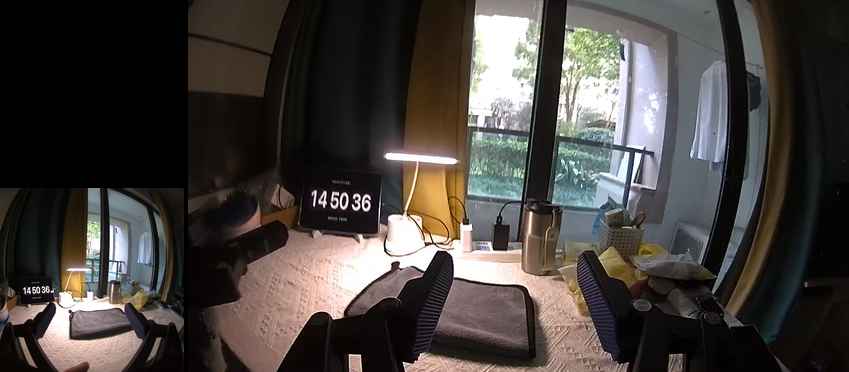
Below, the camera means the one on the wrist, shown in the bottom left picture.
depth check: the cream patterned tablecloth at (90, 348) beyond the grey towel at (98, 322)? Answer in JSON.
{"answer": false}

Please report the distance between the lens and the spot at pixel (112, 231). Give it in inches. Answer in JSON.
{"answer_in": 87.8}

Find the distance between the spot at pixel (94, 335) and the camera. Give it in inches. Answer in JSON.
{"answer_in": 11.6}

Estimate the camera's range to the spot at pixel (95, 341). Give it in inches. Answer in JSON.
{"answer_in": 10.5}

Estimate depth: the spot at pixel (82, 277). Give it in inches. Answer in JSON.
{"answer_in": 24.0}

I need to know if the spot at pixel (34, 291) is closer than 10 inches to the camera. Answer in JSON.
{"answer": false}

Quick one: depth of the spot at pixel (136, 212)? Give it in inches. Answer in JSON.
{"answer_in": 71.9}

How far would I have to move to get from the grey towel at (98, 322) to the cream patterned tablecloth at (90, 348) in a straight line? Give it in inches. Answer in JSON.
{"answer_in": 5.9}

